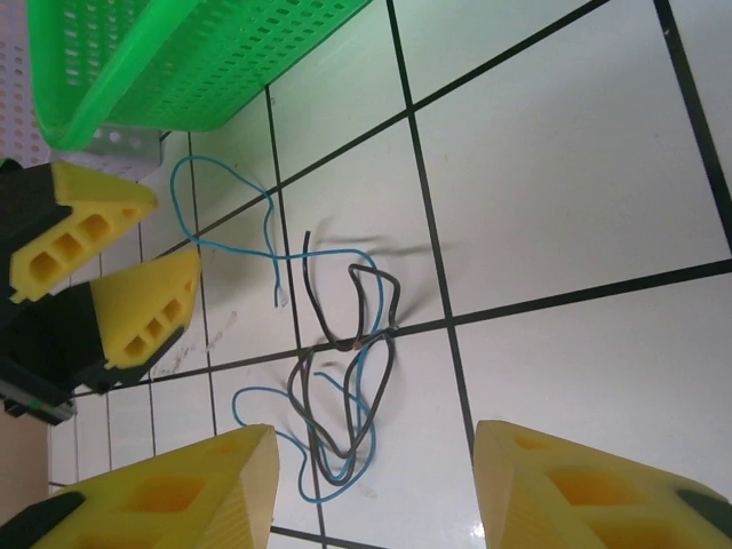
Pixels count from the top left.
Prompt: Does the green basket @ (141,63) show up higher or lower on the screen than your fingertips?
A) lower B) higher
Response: B)

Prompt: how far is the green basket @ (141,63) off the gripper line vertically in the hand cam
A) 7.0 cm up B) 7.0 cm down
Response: A)

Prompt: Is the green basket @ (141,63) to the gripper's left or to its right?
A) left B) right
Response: A)

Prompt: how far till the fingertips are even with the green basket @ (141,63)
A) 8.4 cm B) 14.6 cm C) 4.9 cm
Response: B)

